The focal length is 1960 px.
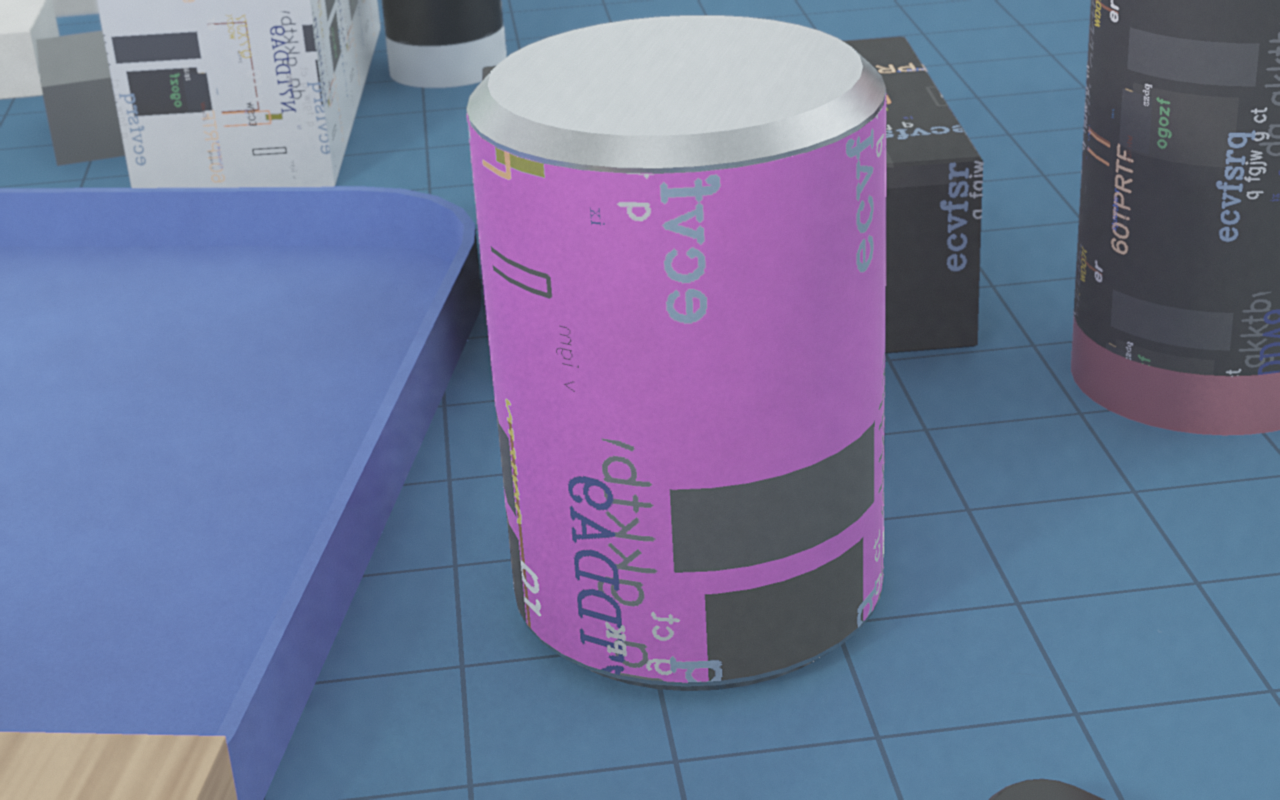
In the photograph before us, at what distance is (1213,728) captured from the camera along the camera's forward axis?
0.35 metres

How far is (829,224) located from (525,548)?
0.291 ft

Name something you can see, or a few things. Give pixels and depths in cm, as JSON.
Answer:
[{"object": "block", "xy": [79, 98], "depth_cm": 63.3}]

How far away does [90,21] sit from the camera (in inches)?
31.08

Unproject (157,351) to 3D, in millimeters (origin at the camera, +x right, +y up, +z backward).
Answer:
(-124, 12, -504)

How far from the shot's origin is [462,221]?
0.53m

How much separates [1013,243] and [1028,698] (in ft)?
0.69

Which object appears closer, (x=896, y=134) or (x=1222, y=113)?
(x=1222, y=113)

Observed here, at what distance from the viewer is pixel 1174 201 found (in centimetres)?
42.2

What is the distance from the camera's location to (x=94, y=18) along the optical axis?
0.79 metres

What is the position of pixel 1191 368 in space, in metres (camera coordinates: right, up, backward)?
(0.123, 0.007, -0.437)

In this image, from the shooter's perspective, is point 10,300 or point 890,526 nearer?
point 890,526

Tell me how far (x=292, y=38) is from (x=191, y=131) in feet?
0.14

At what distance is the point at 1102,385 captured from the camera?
1.493 feet

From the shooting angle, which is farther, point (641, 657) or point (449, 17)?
point (449, 17)

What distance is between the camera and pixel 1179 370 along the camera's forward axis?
0.44m

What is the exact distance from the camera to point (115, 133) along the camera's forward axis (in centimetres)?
64.2

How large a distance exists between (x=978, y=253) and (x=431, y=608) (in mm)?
167
